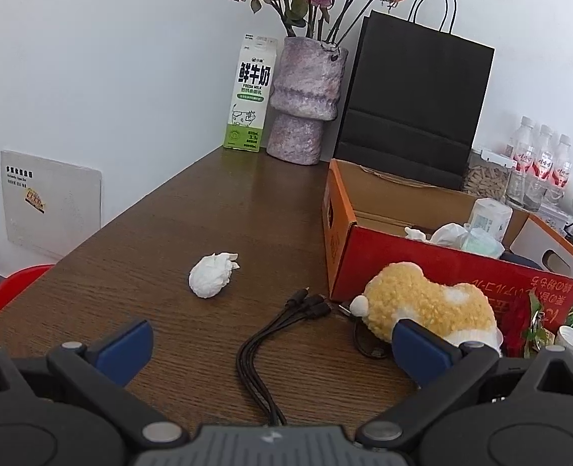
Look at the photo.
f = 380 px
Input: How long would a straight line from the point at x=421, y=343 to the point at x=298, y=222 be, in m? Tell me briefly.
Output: About 0.342 meters apart.
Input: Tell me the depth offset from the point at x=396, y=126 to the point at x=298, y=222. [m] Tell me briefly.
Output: About -0.205 meters.
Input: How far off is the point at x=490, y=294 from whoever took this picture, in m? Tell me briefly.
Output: Its depth is about 0.293 meters.
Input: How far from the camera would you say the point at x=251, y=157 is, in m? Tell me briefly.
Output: The depth is 0.686 meters.
